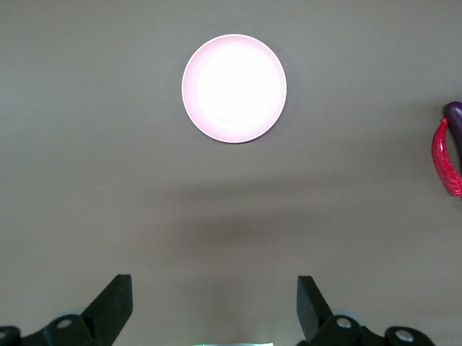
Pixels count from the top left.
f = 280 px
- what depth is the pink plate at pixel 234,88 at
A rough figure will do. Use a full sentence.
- The distance from the camera to the pink plate at pixel 234,88 is 54cm.
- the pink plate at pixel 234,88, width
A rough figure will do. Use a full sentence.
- The physical width of the pink plate at pixel 234,88 comes out to 20cm.
